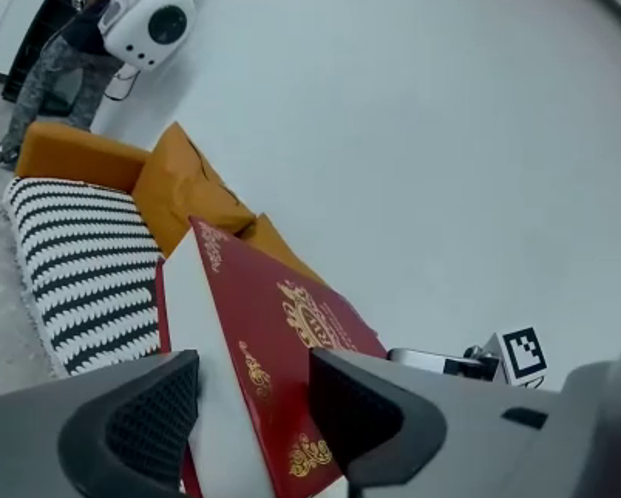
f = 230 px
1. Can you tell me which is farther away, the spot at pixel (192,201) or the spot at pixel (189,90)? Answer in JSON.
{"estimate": "spot at pixel (189,90)"}
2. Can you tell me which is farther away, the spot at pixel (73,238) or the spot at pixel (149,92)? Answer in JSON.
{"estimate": "spot at pixel (149,92)"}
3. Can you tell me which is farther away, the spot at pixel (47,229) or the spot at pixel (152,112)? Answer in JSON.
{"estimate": "spot at pixel (152,112)"}
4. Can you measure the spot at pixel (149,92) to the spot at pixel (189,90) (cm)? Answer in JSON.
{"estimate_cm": 36.7}
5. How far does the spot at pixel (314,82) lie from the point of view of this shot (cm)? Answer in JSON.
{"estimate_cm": 81.4}
